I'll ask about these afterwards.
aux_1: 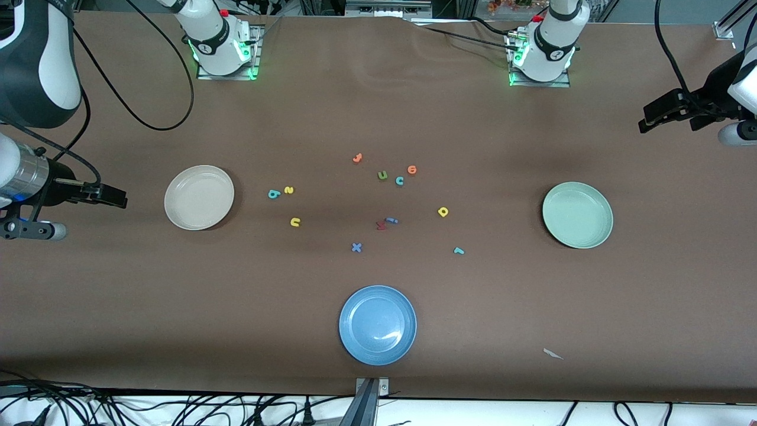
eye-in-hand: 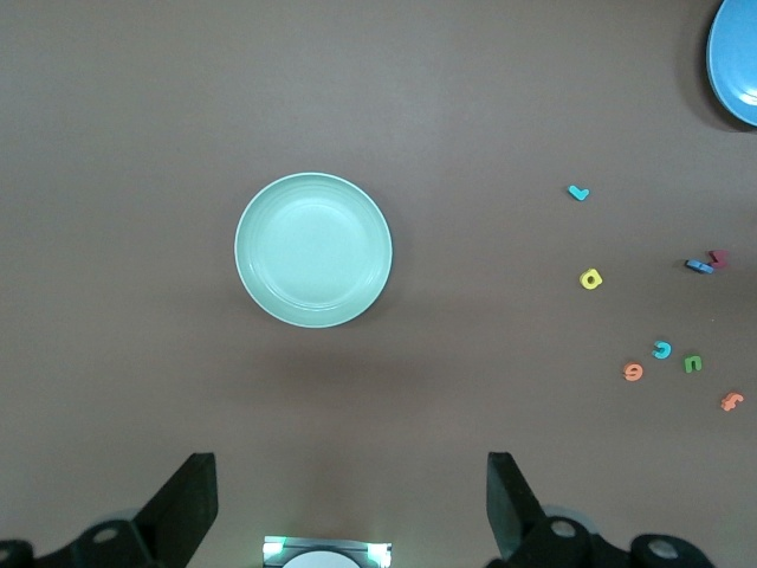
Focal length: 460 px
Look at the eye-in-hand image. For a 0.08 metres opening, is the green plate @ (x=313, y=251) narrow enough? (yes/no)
No

